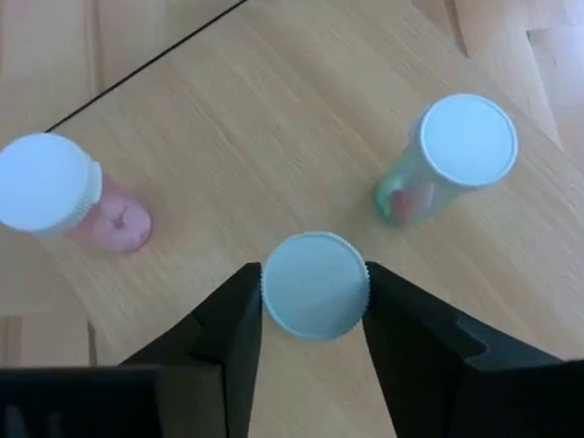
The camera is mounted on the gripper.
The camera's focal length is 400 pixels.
**Question:** Give me the range from the camera to the white-capped medicine bottle @ (314,284). In cm, please.
**Answer:** Around 9.1 centimetres.

**Question:** Identify the one closer to the camera: point (17,163) or the tilted light-wood shelf @ (260,134).
**Answer:** Point (17,163).

**Question:** Compare point (225,195) with point (86,358): which one is closer to the camera?
**Answer:** Point (225,195).

**Question:** If I drew a straight line from point (445,330) to point (86,358), how long would it be? In cm, please.
**Answer:** Around 17.8 centimetres.

**Question:** Of point (445,330) and point (44,307), which has the smaller depth?
**Answer:** Point (445,330).

**Question:** From the camera, how far is point (518,119)? In cm, please.
**Answer:** Around 17.2 centimetres.

**Question:** Is point (214,104) nearer than 8.8 centimetres to the camera or not?
**Answer:** No.

